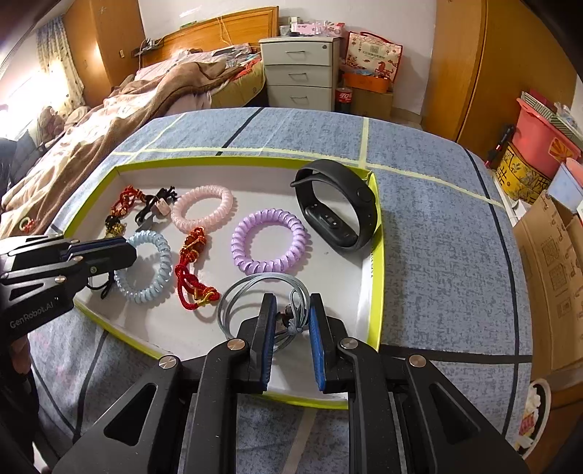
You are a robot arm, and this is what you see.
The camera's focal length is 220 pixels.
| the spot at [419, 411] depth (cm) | 4.3 |
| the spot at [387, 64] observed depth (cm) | 94.4 |
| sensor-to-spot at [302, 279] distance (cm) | 14.0 |
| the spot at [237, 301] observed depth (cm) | 13.3 |
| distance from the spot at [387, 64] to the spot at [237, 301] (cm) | 154.2 |
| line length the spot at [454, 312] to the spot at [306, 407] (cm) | 11.2 |
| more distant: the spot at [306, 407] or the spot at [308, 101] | spot at [308, 101] |
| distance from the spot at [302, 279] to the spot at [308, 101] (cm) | 128.7 |
